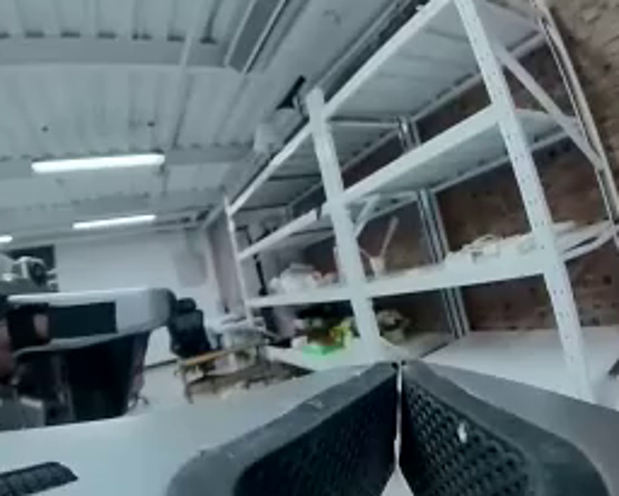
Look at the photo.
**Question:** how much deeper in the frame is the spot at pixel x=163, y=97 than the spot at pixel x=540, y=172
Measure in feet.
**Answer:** 5.7 ft

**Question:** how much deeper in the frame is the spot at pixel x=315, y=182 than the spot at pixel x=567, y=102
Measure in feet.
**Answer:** 5.6 ft

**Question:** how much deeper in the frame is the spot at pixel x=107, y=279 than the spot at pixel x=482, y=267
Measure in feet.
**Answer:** 17.0 ft

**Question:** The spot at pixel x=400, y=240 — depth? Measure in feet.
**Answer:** 7.5 ft

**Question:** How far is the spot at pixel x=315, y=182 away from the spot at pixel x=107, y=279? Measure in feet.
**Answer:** 16.1 ft

